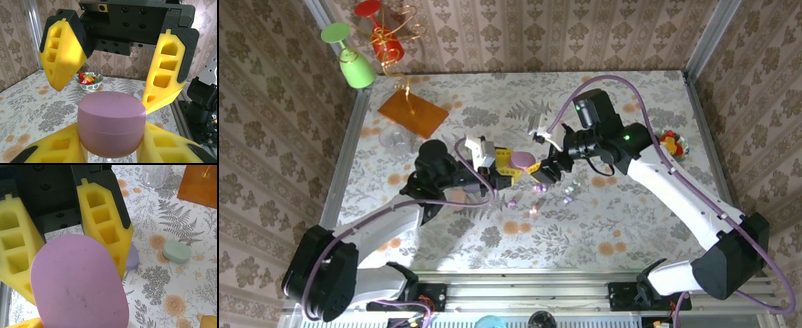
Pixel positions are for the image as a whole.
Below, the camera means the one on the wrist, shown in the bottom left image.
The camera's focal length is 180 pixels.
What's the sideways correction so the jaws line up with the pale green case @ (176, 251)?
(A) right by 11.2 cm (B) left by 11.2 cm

A

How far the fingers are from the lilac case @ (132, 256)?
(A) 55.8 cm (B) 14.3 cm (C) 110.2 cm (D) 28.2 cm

D

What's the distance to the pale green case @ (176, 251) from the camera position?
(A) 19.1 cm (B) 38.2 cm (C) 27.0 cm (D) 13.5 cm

B

